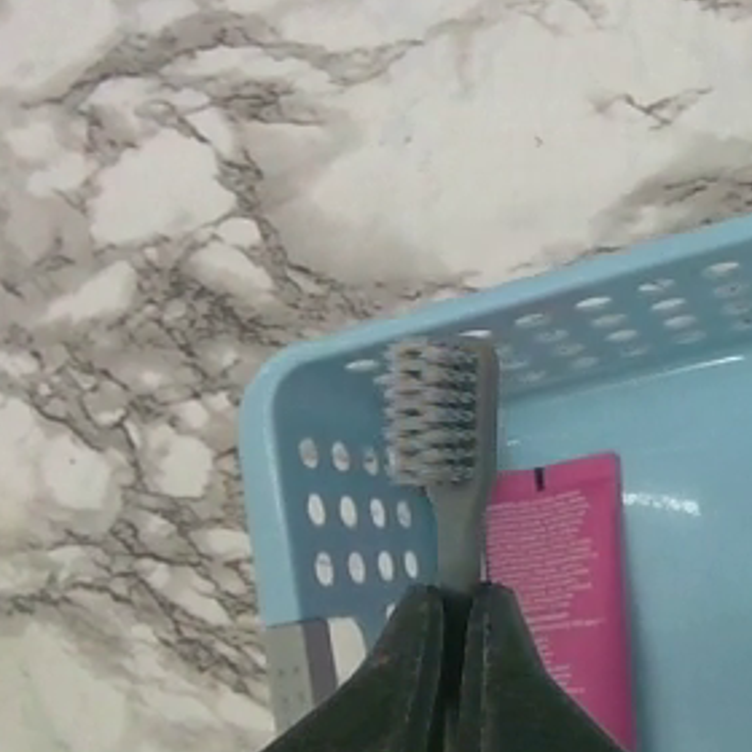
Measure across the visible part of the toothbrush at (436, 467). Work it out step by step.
Actual size ≈ 1.4 cm
Edges: (390, 467), (495, 467)
Size in the image = 495 - 390 = 105 px
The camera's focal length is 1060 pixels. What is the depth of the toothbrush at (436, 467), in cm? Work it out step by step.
Depth = focal length · actual size / size in the image = 1060 · 1.4 / 105 = 14.1 cm
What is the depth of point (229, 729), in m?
0.343
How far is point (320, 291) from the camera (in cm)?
34.5
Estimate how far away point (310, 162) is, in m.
0.349
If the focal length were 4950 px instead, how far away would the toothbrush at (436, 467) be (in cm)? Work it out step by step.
Depth = focal length · actual size / size in the image = 4950 · 1.4 / 105 = 66.0 cm
